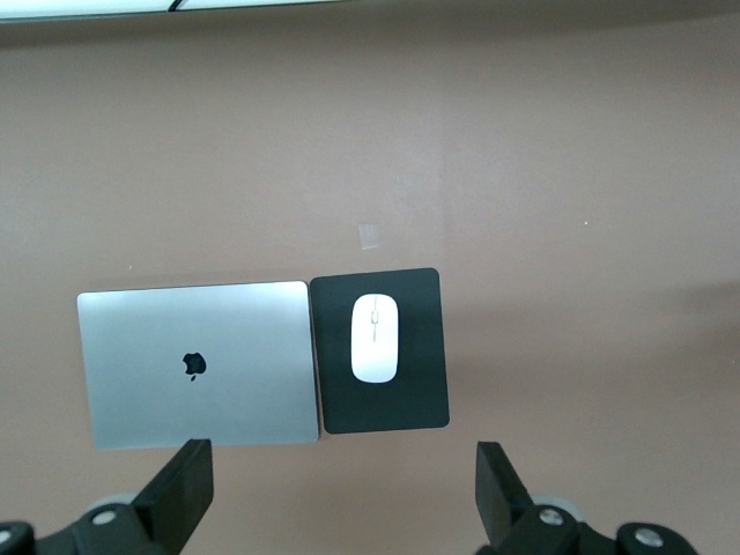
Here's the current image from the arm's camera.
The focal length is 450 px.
The surface at column 139, row 124 appears at a camera distance of 56.4 centimeters.
The distance from the camera to the surface at column 382, row 171 comes out to 55.6 centimeters.
The distance from the surface at column 650, row 525 to the surface at column 581, row 451 is 54.5 centimeters.
The depth of the surface at column 306, row 98 is 55.2 centimeters.
Comparing the surface at column 650, row 525 and the surface at column 581, row 451, the more distant object is the surface at column 581, row 451.
The surface at column 527, row 352 sits 56.7 centimeters from the camera.
The range from the camera to the surface at column 449, row 59 is 54.0 centimeters.
The segment joining the surface at column 527, row 352 and the surface at column 449, row 59 has a length of 37.4 centimeters.
